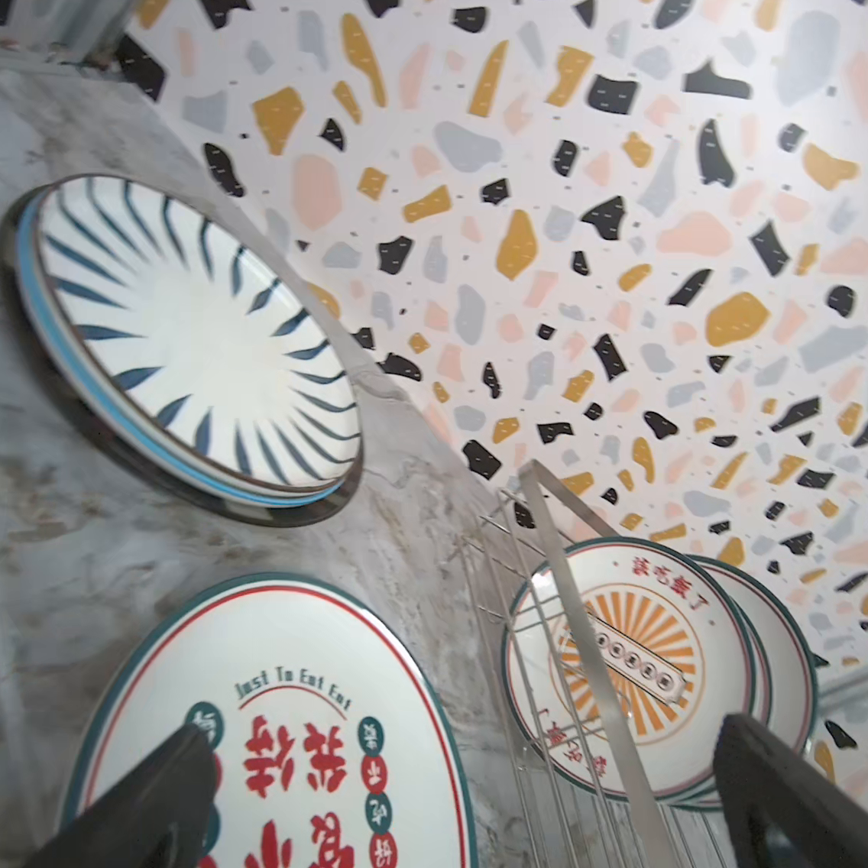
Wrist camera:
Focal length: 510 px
### How far is the fingertip position from the dish rack seen at [591, 835]?
Estimated at 41.4 cm.

### From the fingertips, how far forward (along the gripper axis) is the plate seen at [342, 804]?
About 8.9 cm along the axis.

### What planar move lines the claw up with the plate seen at [342, 804], no forward motion?
Correction is 5.5 cm left and 15.6 cm down.

